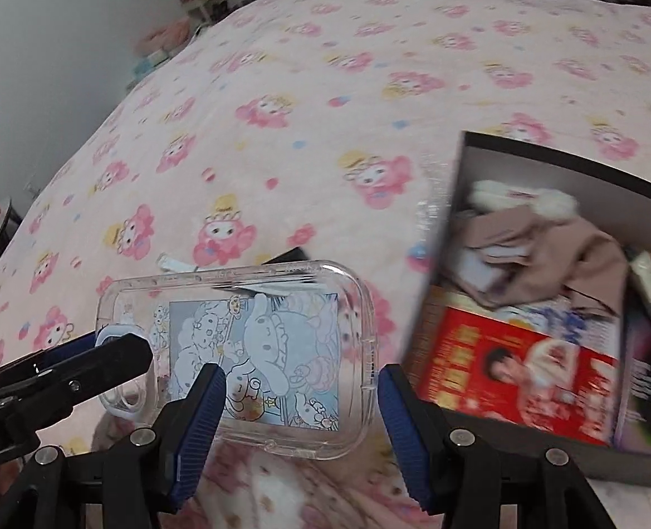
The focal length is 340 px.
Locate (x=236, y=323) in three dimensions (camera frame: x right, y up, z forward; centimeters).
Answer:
(-3.3, -2.2, 12.2)

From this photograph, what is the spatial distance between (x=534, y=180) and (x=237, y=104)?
428mm

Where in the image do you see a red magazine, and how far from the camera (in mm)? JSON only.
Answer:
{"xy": [527, 374], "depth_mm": 209}

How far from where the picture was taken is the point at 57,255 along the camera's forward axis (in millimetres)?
442

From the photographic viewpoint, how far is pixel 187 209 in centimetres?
42.6

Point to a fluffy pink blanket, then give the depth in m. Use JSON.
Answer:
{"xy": [304, 513], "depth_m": 0.164}

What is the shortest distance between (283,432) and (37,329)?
18.40 inches

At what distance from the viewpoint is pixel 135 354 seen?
0.123 m

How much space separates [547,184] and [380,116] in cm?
25.7

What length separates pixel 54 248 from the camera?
454 mm

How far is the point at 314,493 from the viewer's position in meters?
0.188

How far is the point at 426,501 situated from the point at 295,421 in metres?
0.059

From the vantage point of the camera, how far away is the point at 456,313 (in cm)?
25.0

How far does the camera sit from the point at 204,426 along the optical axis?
0.081 metres

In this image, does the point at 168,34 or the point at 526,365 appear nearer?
the point at 526,365

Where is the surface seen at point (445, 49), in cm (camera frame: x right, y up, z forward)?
(22.2, 38.8, 50.6)

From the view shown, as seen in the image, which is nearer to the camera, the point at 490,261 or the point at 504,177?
the point at 490,261

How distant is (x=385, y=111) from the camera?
0.441 m

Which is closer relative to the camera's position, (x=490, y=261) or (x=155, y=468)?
(x=155, y=468)
